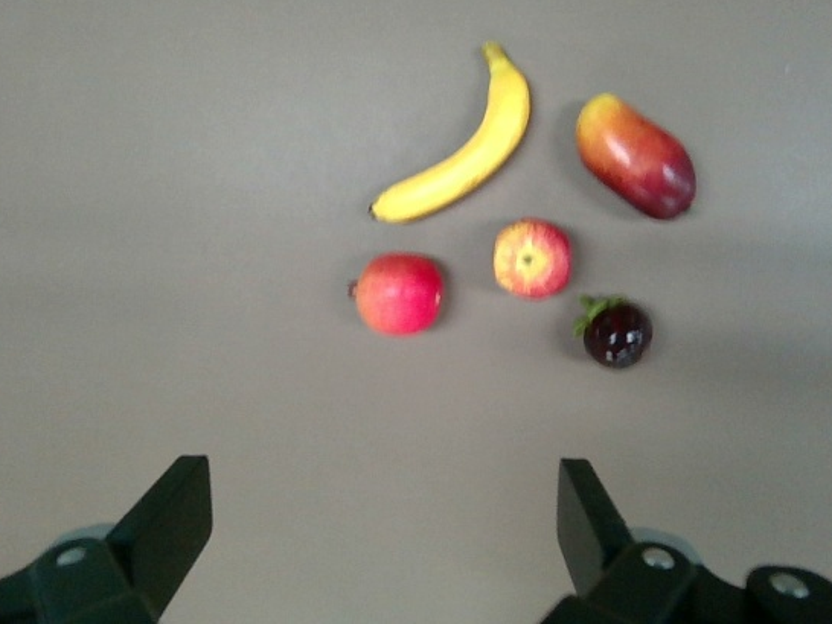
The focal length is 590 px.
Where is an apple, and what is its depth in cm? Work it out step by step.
Position in the image: (532, 250)
Opposite edges: (532, 218), (532, 299)
Apparent size = 299 - 218 = 81 px
Real size ≈ 6.8 cm
Distance = focal length * real size / apparent size = 590 * 6.8 / 81 = 49.5 cm
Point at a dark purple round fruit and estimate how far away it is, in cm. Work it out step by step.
Position in the image: (614, 327)
Opposite edges: (614, 297), (614, 367)
Apparent size = 367 - 297 = 70 px
Real size ≈ 6.1 cm
Distance = focal length * real size / apparent size = 590 * 6.1 / 70 = 51.4 cm
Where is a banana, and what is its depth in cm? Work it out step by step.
Position in the image: (418, 197)
Opposite edges: (412, 220), (517, 70)
Apparent size = sqrt((517 - 412)^2 + (220 - 70)^2) = 183 px
Real size ≈ 16.1 cm
Distance = focal length * real size / apparent size = 590 * 16.1 / 183 = 51.9 cm
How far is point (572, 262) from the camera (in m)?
0.55
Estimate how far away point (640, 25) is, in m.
0.51
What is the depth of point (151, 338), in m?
0.64
